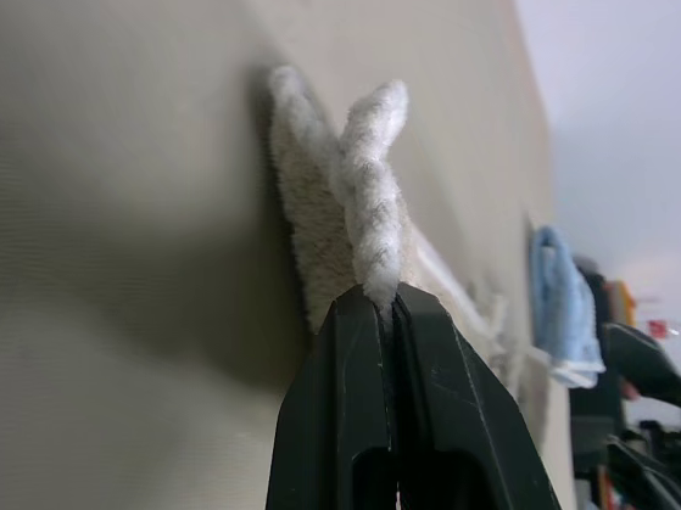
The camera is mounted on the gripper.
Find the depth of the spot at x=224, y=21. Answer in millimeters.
120 millimeters.
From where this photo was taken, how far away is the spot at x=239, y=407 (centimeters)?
10.6 centimeters.
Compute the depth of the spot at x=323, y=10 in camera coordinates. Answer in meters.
0.172 meters.
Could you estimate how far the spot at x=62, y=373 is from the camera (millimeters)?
74 millimeters.
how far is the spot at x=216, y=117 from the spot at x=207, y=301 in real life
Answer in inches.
1.7 inches.
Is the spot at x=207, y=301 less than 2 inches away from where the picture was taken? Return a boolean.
False
